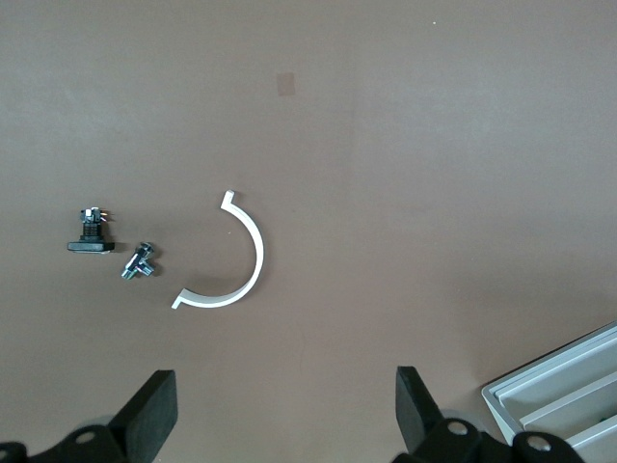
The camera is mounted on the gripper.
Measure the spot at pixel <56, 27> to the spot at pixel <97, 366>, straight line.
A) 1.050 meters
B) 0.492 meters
B)
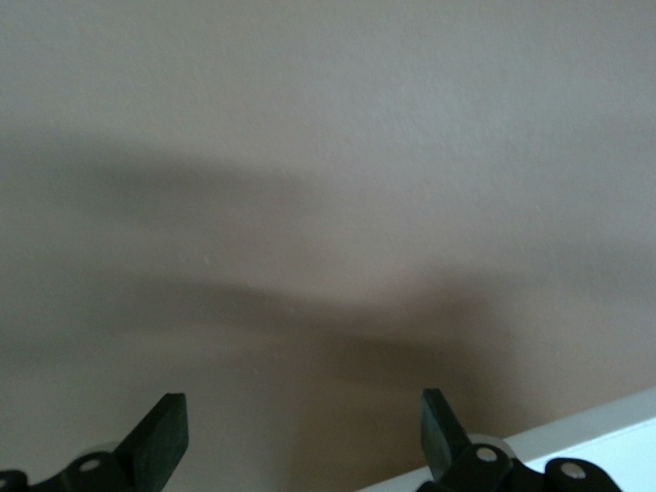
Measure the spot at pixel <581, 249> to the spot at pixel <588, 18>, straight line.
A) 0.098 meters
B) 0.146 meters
B)
